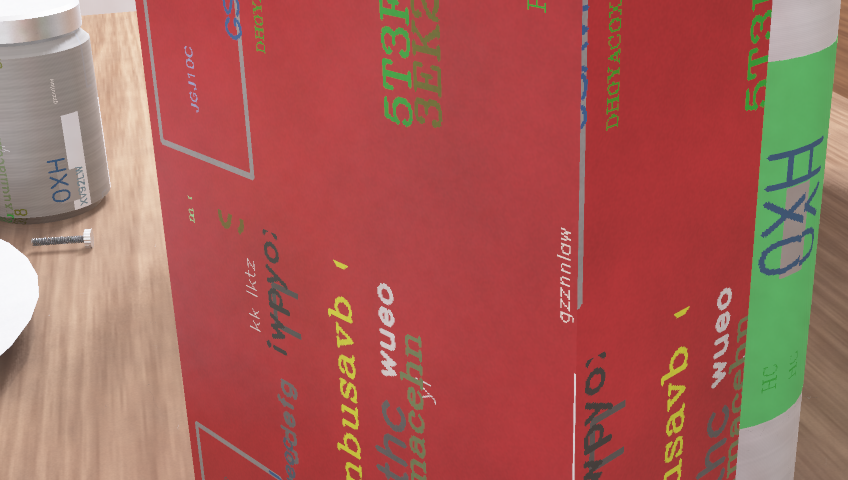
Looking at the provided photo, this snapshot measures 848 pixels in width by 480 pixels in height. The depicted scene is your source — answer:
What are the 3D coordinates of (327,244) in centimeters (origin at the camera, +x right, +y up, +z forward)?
(-2.3, -0.1, 29.8)

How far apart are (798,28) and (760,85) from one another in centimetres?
6.3

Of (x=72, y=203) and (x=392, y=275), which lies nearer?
(x=392, y=275)

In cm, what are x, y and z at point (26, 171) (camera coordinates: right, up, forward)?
(-20.0, 3.4, 62.1)

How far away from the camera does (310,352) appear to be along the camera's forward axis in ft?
1.044

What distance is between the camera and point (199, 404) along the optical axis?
37.4 centimetres

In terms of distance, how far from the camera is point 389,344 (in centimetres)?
29.1

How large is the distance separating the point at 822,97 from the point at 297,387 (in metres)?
0.162

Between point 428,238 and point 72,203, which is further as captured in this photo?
point 72,203

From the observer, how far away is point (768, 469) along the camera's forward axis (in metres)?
0.373

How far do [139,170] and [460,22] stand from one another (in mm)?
499

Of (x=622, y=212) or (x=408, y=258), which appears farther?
(x=408, y=258)

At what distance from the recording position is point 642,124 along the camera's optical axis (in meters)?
0.239

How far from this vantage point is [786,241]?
0.343 metres

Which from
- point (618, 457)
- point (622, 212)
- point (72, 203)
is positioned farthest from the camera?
point (72, 203)

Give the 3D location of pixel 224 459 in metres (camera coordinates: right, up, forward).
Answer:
(-0.060, -0.066, 0.372)

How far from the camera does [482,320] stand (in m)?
0.263

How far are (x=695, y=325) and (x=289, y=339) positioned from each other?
0.109m

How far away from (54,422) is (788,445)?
26.0cm

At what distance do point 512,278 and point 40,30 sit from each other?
1.379 ft

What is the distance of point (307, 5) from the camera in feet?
0.906

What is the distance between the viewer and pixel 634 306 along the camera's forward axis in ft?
0.833

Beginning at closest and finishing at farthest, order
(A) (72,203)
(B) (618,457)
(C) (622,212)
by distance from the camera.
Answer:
(C) (622,212), (B) (618,457), (A) (72,203)
